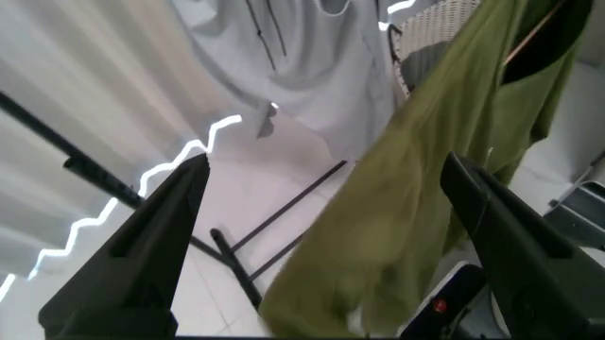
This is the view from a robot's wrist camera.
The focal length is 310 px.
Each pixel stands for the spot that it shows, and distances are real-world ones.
Query: what is distance between the spot at (209, 119) and the spot at (43, 248)
Tell me briefly.
Result: The distance is about 0.94 m.
Query: Out of the spot at (43, 248) and the spot at (232, 310), which one is the farther away? Tell me briefly.
Result: That would be the spot at (43, 248).
Query: Which lies at a shorter distance from the camera: the spot at (558, 127) or the spot at (209, 119)? Tell me briefly.
Result: The spot at (558, 127) is closest.
Query: Now determine: the spot at (156, 105) or the spot at (283, 76), which is farther from the camera? Tell me briefly.
Result: The spot at (156, 105) is further.
